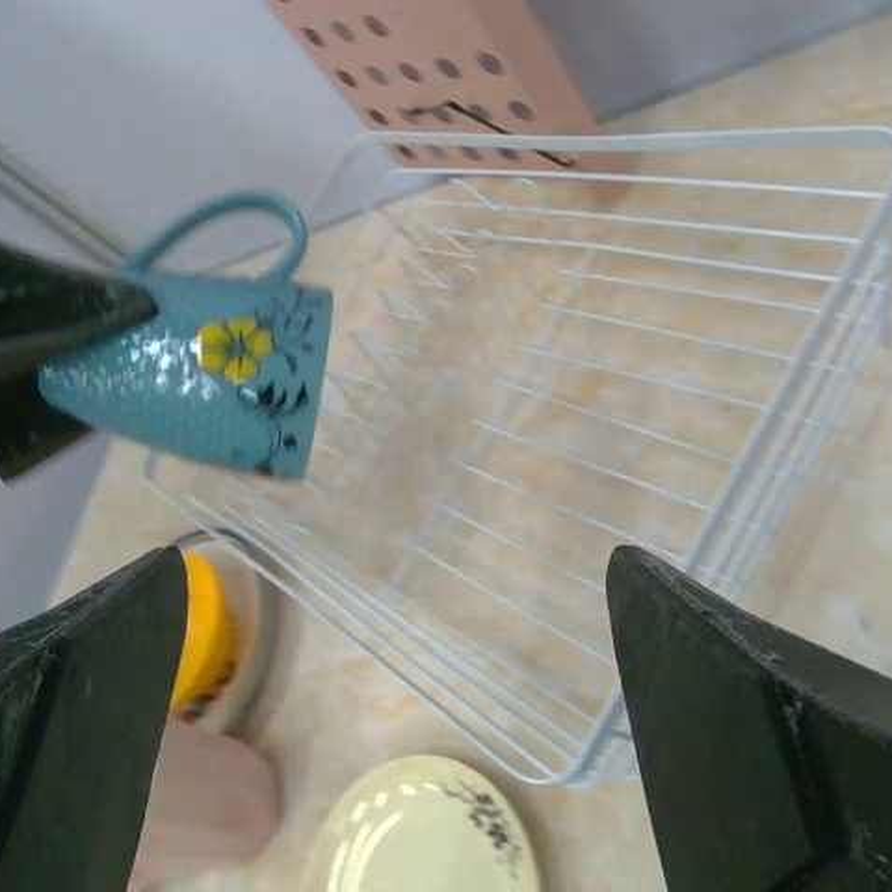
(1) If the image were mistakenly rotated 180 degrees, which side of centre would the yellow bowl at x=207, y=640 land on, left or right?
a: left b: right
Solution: b
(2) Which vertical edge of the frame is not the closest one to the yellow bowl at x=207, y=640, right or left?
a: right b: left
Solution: a
